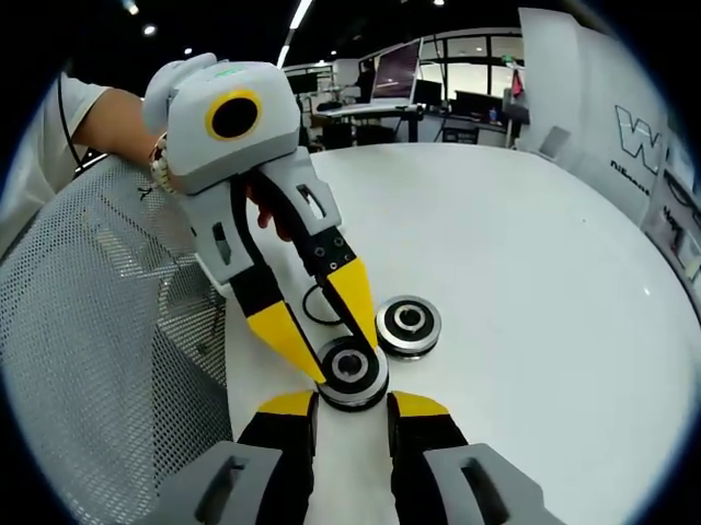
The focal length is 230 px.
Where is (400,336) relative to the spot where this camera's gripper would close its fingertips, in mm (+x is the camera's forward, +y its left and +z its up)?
(6, -24, 28)

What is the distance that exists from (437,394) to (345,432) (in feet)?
0.191

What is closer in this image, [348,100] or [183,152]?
[183,152]

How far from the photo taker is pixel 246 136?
0.292 ft

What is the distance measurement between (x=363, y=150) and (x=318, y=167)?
0.164m

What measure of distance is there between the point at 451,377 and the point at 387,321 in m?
0.056

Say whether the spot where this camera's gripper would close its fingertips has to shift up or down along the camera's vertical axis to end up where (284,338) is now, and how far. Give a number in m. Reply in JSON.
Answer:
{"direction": "up", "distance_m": 0.033}

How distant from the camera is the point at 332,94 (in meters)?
3.227

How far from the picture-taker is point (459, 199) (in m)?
0.299

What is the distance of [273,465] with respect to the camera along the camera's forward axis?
4.7 cm

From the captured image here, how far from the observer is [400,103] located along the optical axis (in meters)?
0.540

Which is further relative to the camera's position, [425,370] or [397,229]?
[397,229]

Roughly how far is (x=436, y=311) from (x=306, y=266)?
0.282 feet

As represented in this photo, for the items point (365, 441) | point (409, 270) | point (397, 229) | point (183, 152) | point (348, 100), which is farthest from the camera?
point (348, 100)

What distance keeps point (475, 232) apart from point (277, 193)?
0.715ft

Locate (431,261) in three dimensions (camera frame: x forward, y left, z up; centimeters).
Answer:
(20.4, -7.1, 1.5)

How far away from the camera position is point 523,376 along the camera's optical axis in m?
0.117

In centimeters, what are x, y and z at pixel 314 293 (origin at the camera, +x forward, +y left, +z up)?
(18.4, 3.1, -1.2)

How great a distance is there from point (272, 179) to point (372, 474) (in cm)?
17.3

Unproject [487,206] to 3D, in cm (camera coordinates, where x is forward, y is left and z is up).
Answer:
(28.6, -19.7, 10.6)

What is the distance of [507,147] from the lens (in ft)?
5.506

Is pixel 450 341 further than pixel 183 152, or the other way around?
pixel 450 341

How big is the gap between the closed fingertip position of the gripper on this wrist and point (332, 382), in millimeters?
20

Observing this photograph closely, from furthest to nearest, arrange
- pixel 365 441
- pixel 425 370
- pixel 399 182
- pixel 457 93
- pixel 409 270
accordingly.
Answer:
pixel 457 93, pixel 399 182, pixel 409 270, pixel 425 370, pixel 365 441

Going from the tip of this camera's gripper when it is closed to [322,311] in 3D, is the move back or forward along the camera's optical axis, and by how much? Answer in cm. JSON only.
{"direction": "forward", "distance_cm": 4.6}

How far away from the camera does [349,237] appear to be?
0.775ft

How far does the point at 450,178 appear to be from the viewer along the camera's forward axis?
1.179 ft
